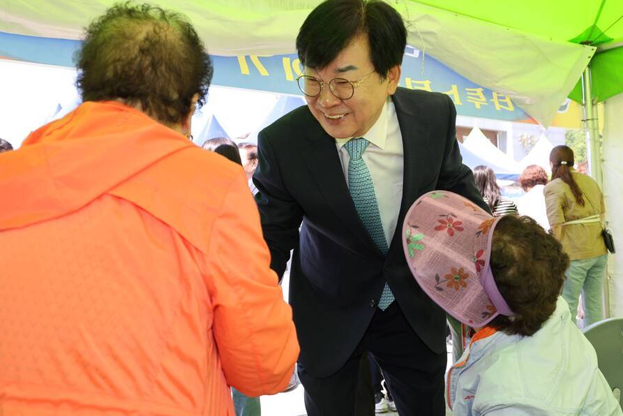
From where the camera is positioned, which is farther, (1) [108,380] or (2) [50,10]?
(2) [50,10]

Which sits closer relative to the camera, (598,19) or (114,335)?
(114,335)

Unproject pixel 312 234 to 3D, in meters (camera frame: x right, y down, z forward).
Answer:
(0.00, 0.06, 1.30)

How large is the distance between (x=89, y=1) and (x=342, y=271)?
1337 mm

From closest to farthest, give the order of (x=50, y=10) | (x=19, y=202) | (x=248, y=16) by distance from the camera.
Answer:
(x=19, y=202) < (x=50, y=10) < (x=248, y=16)

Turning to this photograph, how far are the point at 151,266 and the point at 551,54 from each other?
320 centimetres

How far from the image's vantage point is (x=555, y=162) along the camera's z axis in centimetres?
352

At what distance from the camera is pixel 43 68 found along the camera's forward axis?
78.2 inches

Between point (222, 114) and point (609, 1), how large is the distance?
95.5 inches

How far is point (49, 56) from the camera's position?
1917mm

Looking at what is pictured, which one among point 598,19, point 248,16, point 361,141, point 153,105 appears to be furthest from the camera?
point 598,19

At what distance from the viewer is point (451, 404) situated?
1187 mm

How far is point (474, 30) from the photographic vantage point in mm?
2825

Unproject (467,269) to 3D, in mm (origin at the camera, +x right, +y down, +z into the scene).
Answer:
(320, 127, 1088)

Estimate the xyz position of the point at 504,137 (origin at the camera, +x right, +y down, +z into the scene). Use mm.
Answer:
(1420, -515, 3881)

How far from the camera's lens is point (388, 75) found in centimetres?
116

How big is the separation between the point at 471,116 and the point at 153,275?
9.54 feet

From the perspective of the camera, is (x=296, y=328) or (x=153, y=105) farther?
(x=296, y=328)

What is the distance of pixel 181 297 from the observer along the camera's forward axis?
60 cm

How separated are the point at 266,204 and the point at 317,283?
0.23 metres

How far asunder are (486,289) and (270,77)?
5.64 ft

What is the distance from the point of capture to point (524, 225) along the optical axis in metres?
1.08

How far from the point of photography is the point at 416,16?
8.53 feet
